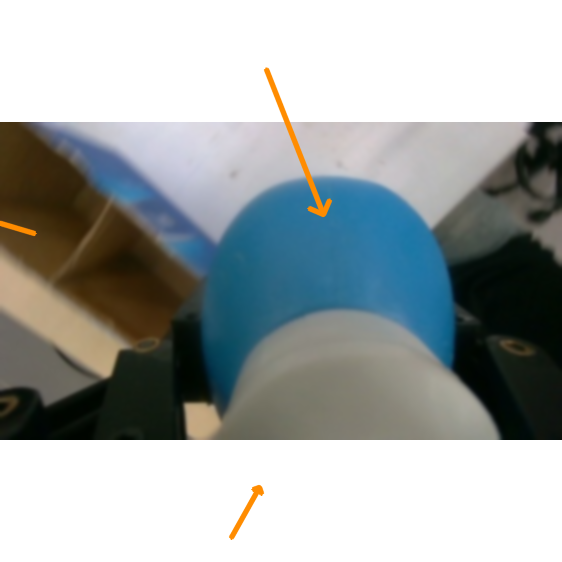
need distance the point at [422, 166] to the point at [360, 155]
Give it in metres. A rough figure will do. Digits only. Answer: 0.09
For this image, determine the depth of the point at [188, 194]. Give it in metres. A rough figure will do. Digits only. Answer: 0.39
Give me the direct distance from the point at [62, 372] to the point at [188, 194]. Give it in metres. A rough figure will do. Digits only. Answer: 1.23
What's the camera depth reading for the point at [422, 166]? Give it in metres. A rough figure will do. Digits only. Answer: 0.40
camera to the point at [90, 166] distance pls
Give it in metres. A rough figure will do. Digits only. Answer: 0.24
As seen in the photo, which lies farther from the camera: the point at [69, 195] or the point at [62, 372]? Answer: point at [62, 372]
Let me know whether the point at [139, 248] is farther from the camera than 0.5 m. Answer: no
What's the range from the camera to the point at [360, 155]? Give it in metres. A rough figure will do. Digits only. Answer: 0.39
